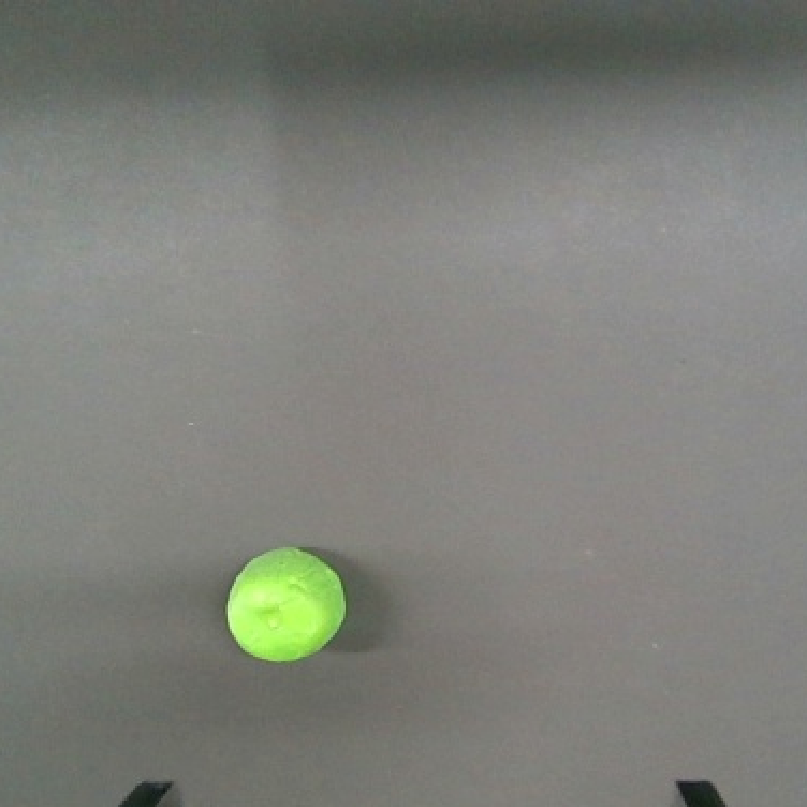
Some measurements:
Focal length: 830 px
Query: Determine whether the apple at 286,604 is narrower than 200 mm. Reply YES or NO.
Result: YES.
